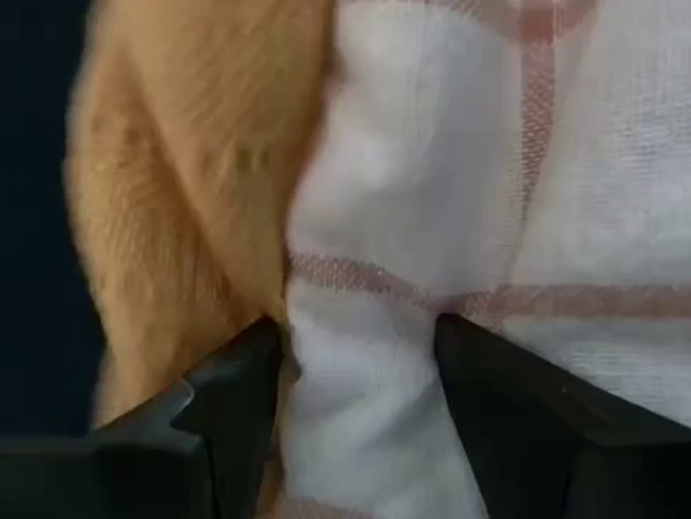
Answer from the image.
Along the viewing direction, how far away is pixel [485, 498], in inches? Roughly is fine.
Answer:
Its depth is about 3 in.
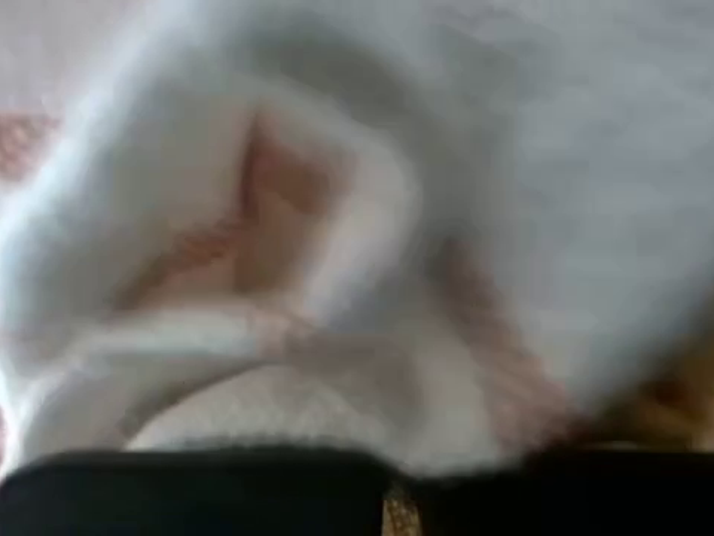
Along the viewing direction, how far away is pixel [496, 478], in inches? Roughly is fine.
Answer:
Its depth is about 2 in.
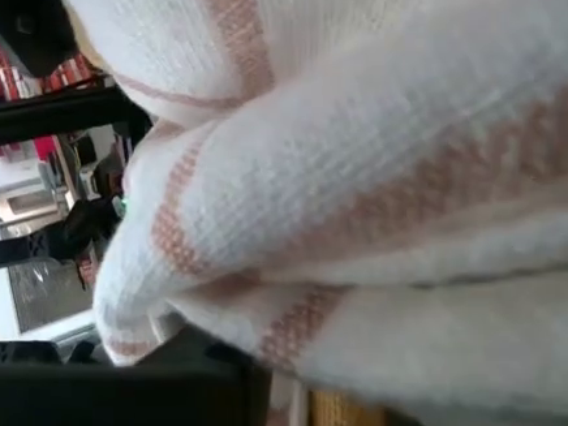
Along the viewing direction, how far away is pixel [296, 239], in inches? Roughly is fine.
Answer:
Its depth is about 3 in.
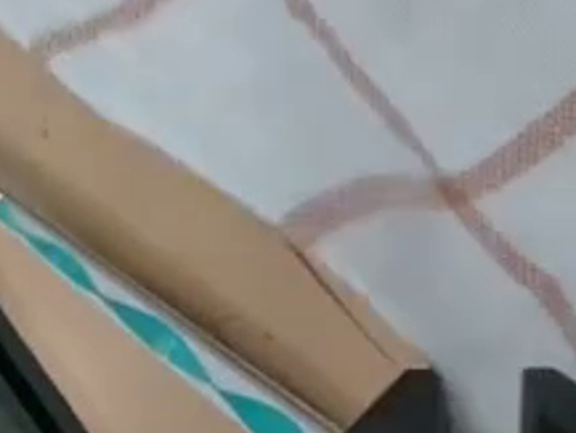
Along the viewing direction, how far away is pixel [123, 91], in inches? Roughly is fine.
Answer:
Its depth is about 9 in.
